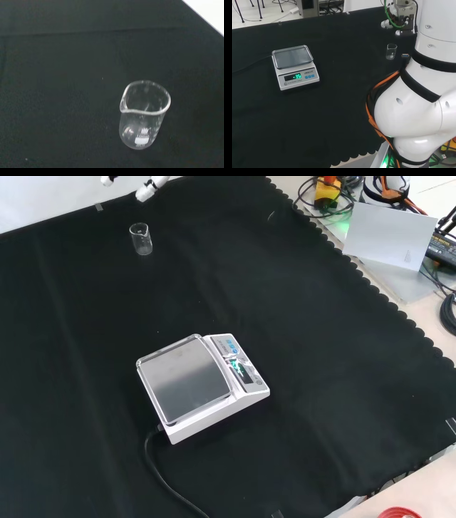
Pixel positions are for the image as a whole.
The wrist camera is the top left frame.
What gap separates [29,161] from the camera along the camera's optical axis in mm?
256

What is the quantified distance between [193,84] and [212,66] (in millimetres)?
78

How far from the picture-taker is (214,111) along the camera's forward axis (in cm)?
34.3

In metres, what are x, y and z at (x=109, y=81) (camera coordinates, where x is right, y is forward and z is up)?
(-0.005, 0.372, 0.005)

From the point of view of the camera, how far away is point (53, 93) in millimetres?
339

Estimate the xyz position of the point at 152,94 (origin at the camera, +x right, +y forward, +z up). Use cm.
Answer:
(4.9, 26.9, -1.3)

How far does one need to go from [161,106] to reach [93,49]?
22.6cm

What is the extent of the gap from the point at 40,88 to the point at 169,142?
212 millimetres

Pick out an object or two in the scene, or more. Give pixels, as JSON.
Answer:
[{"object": "beaker", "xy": [144, 114]}]

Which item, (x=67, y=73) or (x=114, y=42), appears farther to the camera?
(x=114, y=42)

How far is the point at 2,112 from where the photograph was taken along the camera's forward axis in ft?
0.999

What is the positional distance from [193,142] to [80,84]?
0.193m

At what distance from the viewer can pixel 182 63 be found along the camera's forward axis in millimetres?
431

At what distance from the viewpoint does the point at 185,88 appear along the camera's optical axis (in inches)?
14.78

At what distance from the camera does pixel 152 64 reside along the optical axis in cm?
41.9

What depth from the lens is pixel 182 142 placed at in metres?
0.293

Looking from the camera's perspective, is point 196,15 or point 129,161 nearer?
point 129,161

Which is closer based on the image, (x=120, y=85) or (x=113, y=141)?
(x=113, y=141)
